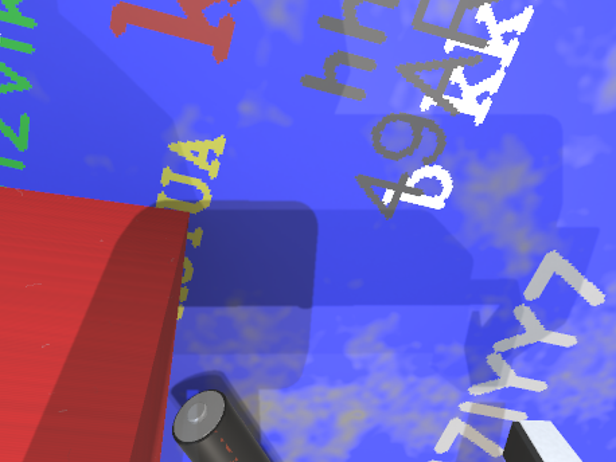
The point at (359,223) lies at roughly 100 millimetres from the camera.
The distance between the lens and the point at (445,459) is 137 millimetres.
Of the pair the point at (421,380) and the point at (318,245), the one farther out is the point at (421,380).
